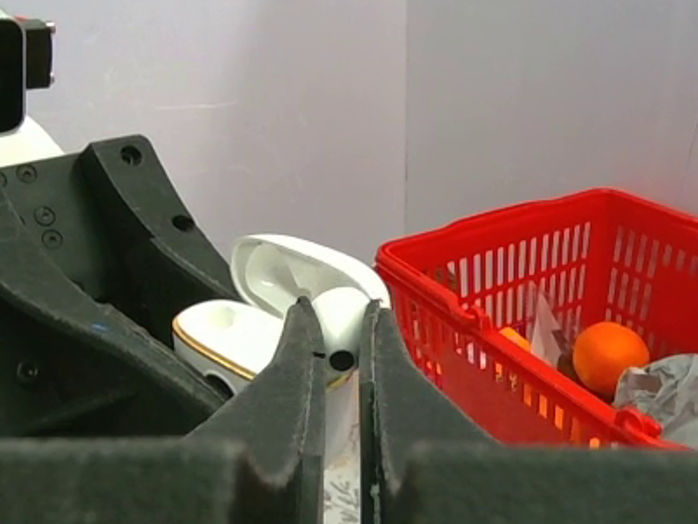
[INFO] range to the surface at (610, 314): 780 mm
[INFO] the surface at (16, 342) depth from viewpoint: 194 mm
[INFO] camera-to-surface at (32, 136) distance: 237 mm
